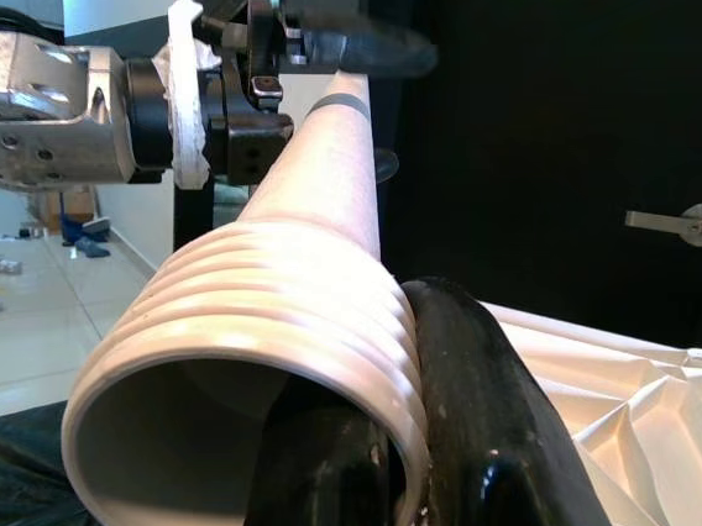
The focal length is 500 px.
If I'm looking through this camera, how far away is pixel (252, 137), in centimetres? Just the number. 20.8
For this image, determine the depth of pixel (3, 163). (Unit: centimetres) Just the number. 20.0
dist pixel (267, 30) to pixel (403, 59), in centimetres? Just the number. 5.4
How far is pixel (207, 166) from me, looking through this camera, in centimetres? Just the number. 21.5
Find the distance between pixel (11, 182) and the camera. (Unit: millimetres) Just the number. 207
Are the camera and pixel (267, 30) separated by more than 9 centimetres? yes
